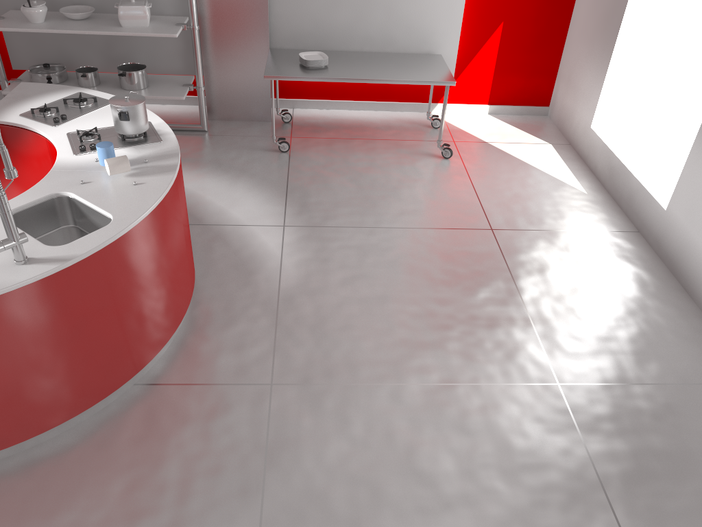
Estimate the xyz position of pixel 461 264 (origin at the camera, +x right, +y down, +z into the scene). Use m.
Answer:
(0.73, 0.01, 4.04)

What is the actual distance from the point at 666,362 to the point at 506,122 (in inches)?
131

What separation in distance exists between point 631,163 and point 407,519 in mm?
3459

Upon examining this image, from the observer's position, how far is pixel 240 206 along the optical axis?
449cm

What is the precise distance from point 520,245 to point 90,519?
310 centimetres

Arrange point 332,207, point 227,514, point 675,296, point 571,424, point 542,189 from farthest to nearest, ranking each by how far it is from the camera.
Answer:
point 542,189, point 332,207, point 675,296, point 571,424, point 227,514

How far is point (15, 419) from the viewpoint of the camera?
8.38 ft

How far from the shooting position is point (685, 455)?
286cm

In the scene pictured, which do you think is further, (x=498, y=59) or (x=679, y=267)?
(x=498, y=59)

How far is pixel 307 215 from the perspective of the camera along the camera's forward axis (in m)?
4.45

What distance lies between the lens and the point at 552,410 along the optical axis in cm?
305

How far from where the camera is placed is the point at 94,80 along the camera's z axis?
16.9 ft

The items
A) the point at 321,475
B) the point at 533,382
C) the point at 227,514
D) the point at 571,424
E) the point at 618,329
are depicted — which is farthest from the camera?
the point at 618,329

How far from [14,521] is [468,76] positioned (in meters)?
5.21

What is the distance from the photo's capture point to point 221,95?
5.61m

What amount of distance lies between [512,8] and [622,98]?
1347mm

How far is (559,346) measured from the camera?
11.3ft

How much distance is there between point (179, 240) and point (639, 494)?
249 cm

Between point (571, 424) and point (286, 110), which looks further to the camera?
point (286, 110)

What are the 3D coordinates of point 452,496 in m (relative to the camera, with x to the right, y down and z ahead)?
(0.44, 1.01, 2.63)

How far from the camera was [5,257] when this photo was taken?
240 cm

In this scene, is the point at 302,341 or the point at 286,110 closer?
the point at 302,341

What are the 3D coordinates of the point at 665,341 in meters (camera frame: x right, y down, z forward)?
(1.82, 0.45, 3.51)
